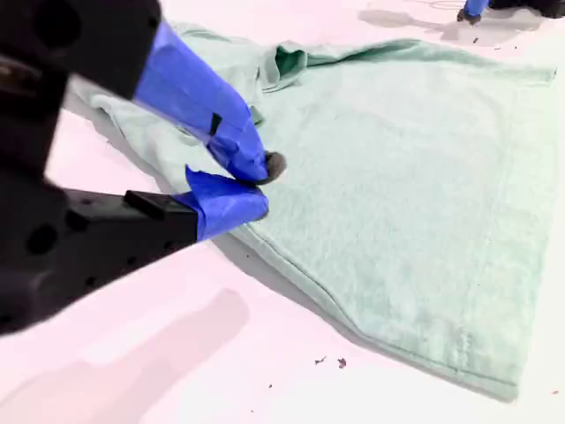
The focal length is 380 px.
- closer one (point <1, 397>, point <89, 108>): point <1, 397>
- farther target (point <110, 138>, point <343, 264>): point <110, 138>
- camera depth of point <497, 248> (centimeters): 16.1
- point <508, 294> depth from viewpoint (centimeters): 14.4
